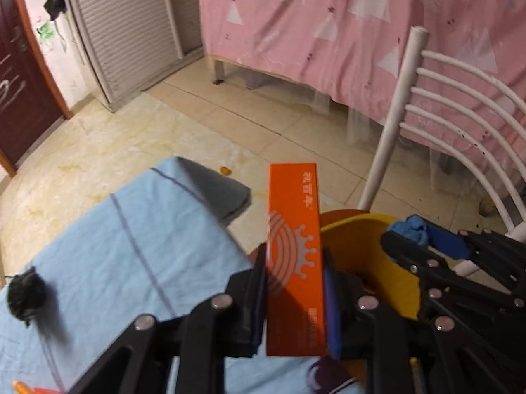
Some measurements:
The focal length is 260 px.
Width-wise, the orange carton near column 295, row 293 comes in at 0.02 metres.
